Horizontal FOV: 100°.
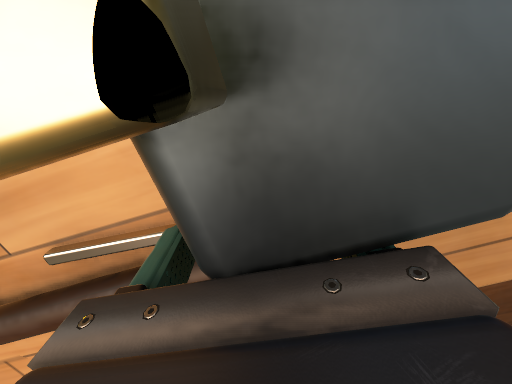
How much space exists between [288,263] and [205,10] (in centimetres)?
6.7

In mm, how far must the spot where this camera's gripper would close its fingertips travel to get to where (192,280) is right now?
119

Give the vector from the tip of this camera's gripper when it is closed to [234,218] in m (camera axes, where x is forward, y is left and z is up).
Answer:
(-0.092, 0.007, 0.000)

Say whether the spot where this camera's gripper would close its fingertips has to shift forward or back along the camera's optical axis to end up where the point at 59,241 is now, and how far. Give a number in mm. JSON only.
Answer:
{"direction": "forward", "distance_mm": 84}

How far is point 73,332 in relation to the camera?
2.38 inches

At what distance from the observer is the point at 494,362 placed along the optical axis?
3.5cm

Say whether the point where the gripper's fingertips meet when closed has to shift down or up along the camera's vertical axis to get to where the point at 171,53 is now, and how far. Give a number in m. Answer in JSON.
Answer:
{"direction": "up", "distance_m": 0.035}

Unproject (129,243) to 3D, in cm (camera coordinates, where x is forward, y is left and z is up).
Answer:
(22.3, 13.1, -5.3)

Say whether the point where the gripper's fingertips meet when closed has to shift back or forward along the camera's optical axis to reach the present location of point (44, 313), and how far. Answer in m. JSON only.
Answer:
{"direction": "forward", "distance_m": 0.075}

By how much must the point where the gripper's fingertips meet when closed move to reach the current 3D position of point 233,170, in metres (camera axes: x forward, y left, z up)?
(-0.098, 0.007, 0.013)

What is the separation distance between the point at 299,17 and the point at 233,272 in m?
0.067

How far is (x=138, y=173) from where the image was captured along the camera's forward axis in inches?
8.22

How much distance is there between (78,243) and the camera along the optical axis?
0.233 metres

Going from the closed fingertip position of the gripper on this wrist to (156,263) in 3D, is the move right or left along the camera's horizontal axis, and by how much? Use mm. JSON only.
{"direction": "left", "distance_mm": 47}

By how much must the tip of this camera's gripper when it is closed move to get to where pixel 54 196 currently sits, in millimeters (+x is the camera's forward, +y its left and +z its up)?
(63, 203, 3)

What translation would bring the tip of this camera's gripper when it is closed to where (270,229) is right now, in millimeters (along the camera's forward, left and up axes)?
(-90, -3, -4)

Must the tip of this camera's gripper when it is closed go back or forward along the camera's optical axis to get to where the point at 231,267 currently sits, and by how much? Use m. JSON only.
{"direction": "back", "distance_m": 0.085}

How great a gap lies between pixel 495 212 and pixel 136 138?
0.103 meters

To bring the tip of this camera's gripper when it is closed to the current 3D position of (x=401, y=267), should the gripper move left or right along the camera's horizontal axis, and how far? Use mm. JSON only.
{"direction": "right", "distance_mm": 36}

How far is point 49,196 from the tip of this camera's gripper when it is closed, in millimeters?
217
